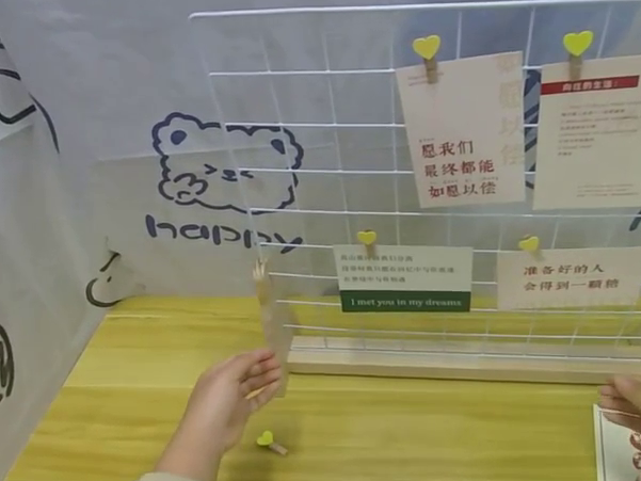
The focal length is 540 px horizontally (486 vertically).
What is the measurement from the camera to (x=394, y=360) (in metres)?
0.67

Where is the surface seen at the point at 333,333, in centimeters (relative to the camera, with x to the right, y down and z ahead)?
(1.8, 13.5, 69.2)

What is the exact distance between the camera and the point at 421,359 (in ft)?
2.17

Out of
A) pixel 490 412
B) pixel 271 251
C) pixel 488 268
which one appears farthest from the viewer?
pixel 271 251

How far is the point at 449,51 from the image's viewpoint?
50.5 cm

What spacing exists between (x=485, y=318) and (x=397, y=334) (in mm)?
115

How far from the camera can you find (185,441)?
0.42 meters

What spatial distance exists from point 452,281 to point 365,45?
10.72 inches

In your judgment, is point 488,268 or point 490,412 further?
point 490,412

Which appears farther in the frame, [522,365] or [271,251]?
[271,251]

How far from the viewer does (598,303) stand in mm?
546

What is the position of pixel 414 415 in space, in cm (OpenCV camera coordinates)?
(11.2, 23.1, 62.2)

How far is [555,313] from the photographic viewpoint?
22.82 inches

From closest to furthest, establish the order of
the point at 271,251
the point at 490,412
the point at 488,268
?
the point at 488,268
the point at 490,412
the point at 271,251

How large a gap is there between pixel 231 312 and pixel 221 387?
38.2cm

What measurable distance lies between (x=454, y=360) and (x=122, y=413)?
1.367ft

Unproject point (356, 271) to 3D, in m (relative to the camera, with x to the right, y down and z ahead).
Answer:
(0.039, 0.037, 0.569)

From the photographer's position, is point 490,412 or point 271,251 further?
point 271,251

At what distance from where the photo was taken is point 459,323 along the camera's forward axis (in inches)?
24.40

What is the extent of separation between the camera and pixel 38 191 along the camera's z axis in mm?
667

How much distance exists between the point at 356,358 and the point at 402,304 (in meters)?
0.13

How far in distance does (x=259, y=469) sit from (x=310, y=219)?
0.34 metres

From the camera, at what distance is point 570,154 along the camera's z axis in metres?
0.43
